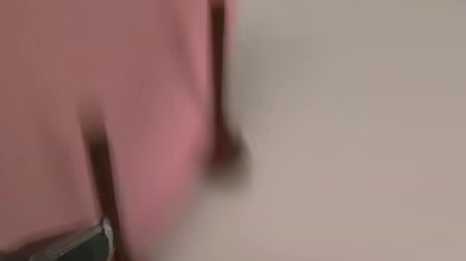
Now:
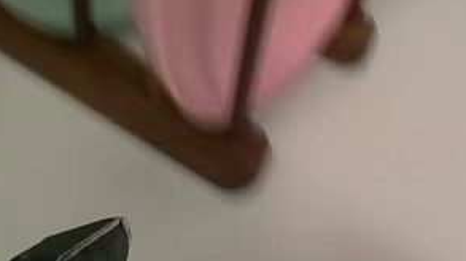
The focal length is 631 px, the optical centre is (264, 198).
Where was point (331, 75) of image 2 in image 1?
[213, 198]
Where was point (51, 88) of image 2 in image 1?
out of view
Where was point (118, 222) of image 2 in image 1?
on the gripper
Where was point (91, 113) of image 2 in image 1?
out of view
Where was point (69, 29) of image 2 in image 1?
out of view
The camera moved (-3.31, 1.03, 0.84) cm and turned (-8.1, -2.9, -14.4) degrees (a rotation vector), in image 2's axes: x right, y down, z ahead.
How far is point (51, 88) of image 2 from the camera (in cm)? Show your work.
In image 1: out of view, so can't triangulate
Depth ≈ 26.5 cm
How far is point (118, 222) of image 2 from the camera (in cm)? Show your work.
In image 1: it moves with the camera, so can't triangulate
Depth ≈ 9.9 cm
